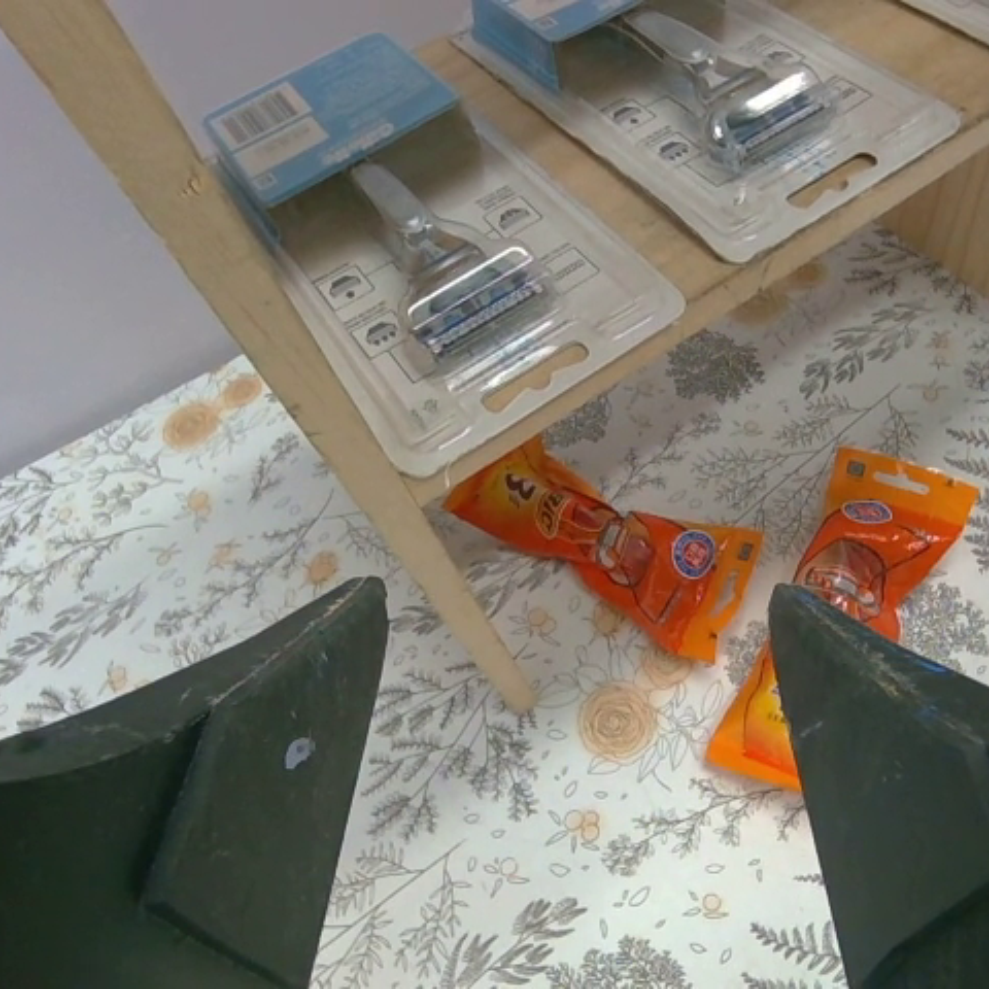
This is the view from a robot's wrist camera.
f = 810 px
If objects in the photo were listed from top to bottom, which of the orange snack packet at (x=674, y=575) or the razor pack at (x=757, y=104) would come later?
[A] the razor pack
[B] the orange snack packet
B
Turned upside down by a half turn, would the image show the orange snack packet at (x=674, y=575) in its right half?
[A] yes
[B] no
B
